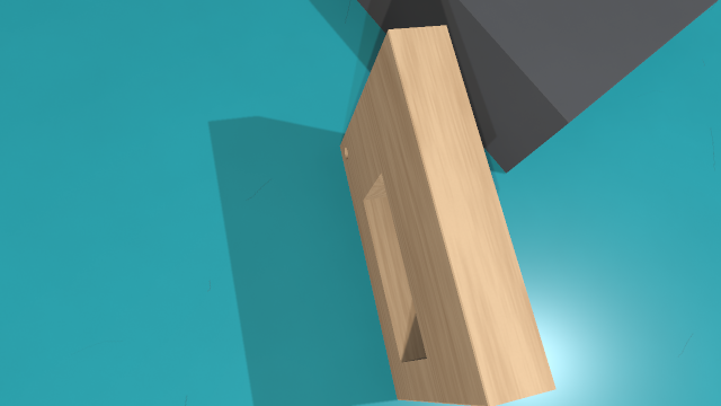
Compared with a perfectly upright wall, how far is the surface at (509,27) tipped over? 90 deg
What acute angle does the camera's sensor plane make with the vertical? 68 deg
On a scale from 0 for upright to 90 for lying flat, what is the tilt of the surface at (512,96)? 0 deg
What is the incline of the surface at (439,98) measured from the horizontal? 0 deg
